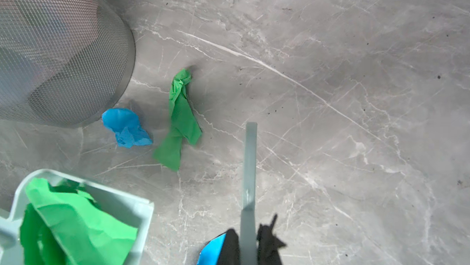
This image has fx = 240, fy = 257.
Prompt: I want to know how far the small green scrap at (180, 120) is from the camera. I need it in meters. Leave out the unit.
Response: 0.346

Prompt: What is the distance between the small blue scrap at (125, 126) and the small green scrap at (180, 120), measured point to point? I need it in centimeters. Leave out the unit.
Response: 9.0

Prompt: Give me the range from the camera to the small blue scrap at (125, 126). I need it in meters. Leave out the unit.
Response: 0.361

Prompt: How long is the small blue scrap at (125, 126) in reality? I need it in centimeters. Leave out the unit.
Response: 6.7

